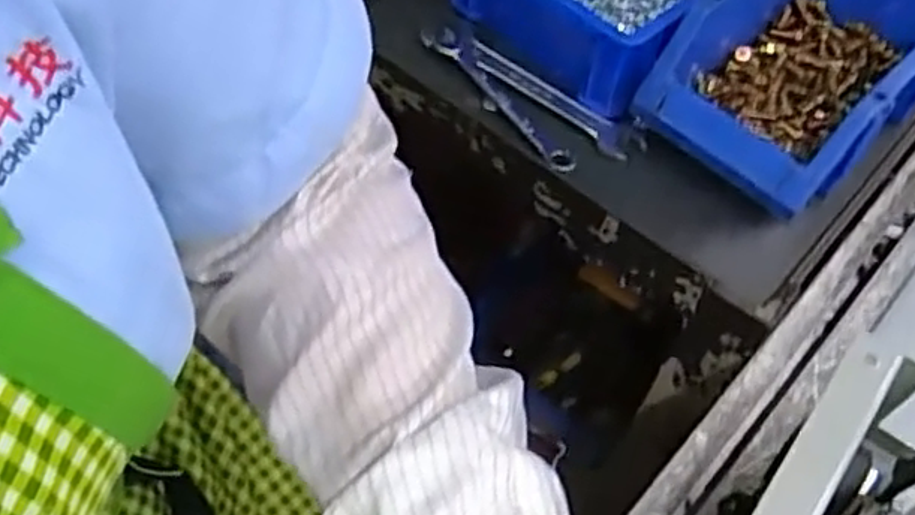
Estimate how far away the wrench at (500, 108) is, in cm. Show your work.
Edge pixels: (433, 34), (571, 172)
Physical size across the line of sight ~ 11.8 cm
Apparent size = sqrt((571 - 433)**2 + (172 - 34)**2) = 195 px
Focal length ~ 930 px
Distance from the camera = focal length * physical size / apparent size = 930 * 11.8 / 195 = 56.3 cm
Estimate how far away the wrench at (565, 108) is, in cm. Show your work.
Edge pixels: (462, 39), (631, 153)
Physical size across the line of sight ~ 12.2 cm
Apparent size = sqrt((631 - 462)**2 + (153 - 39)**2) = 204 px
Distance from the camera = focal length * physical size / apparent size = 930 * 12.2 / 204 = 55.6 cm
